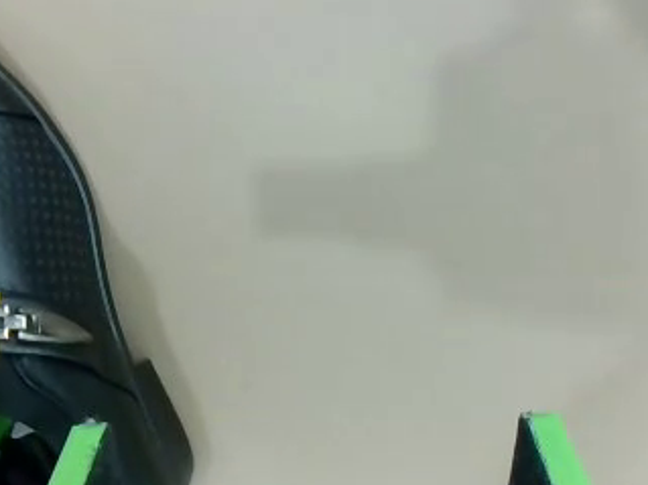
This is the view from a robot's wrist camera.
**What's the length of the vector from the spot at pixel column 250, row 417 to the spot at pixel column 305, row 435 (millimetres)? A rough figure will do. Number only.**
26

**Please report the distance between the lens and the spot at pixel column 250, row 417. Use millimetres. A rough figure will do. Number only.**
331

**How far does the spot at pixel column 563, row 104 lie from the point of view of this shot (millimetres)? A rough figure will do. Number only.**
272

